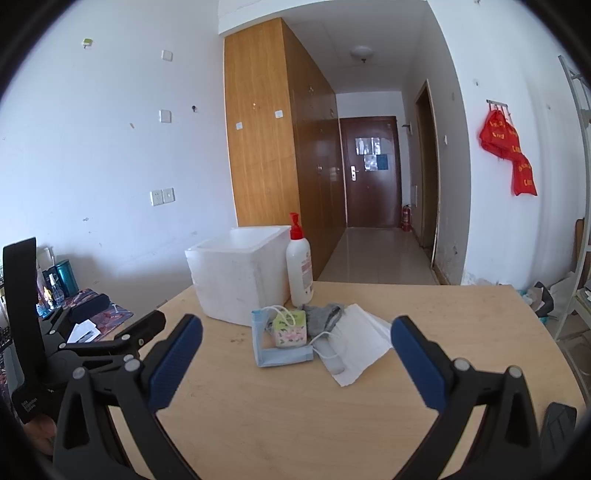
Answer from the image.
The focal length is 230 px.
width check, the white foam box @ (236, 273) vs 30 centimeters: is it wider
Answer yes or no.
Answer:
no
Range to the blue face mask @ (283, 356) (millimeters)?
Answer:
327 millimeters
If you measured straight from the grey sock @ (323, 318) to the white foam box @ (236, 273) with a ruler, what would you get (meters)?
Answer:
0.170 meters
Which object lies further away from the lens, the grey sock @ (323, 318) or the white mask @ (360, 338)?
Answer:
the grey sock
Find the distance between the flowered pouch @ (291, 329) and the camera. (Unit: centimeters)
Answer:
37.6 centimeters
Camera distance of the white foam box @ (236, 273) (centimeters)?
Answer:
38.5 centimeters
